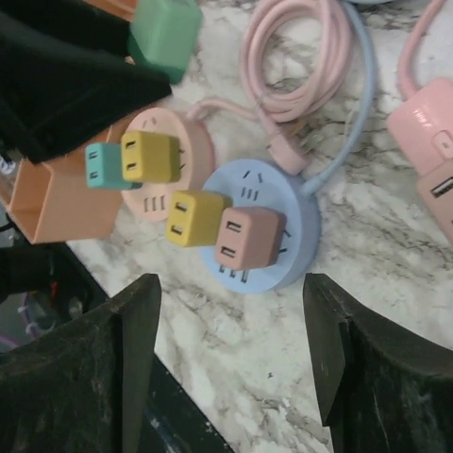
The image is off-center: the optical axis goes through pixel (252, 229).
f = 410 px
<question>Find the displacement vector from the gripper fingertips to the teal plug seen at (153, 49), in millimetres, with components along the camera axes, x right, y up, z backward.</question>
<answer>[-47, 115, -71]</answer>
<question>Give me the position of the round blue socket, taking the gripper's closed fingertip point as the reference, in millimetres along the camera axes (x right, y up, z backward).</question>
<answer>[3, 57, -173]</answer>
